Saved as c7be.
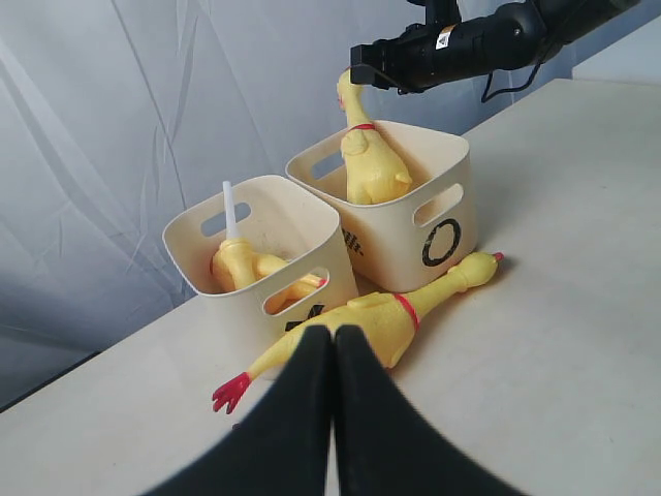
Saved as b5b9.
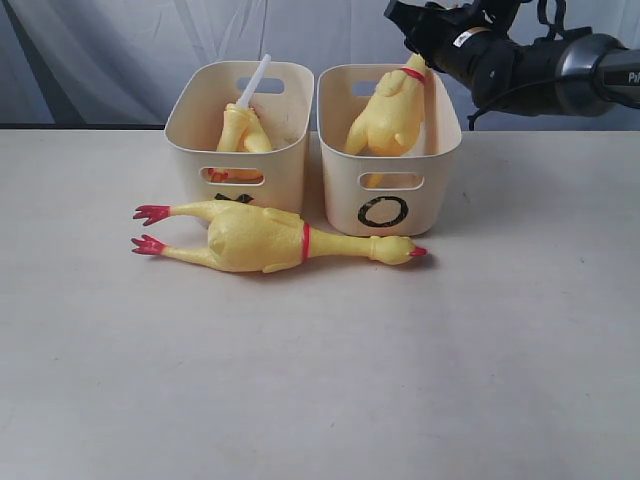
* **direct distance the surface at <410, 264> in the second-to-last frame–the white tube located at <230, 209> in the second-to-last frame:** 25.1 centimetres.
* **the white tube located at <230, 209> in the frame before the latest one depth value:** 68.1 centimetres.
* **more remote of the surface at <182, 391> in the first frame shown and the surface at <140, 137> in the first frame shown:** The surface at <140, 137> in the first frame shown.
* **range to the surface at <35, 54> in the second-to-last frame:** 69.8 centimetres.
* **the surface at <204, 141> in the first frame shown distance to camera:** 85.4 centimetres.
